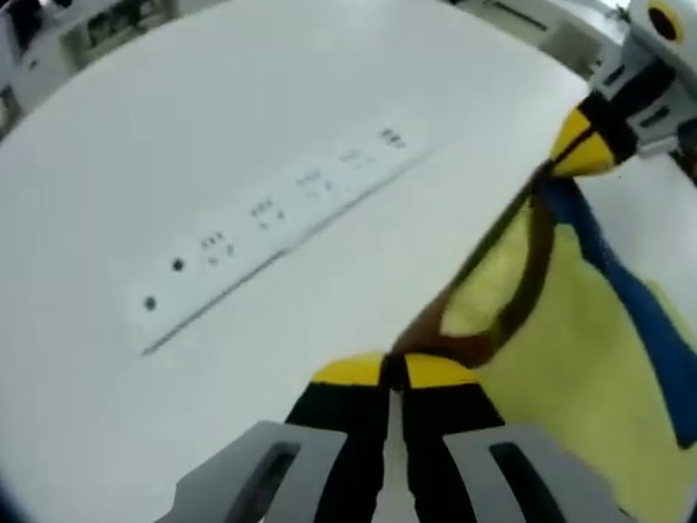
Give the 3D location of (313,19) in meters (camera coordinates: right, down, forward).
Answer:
(-0.073, -0.387, 0.374)

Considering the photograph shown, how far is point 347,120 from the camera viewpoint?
0.830ft

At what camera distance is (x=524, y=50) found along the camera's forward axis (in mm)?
391

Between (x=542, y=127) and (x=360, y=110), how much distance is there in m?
0.22

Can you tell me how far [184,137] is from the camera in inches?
9.36

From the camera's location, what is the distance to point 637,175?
0.850ft

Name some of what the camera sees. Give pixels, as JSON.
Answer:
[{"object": "garment", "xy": [593, 347]}]

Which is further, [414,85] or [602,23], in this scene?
[602,23]

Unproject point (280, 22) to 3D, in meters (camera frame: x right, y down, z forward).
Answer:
(-0.126, -0.375, 0.365)

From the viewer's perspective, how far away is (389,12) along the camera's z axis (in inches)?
16.04

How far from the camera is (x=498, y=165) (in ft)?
0.79

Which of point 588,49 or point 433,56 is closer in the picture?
point 433,56

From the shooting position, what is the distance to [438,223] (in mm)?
209

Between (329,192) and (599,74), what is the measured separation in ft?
0.73

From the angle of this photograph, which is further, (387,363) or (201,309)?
(201,309)

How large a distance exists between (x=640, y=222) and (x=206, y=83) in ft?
1.75

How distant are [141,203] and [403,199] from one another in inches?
8.43

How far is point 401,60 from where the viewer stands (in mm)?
314
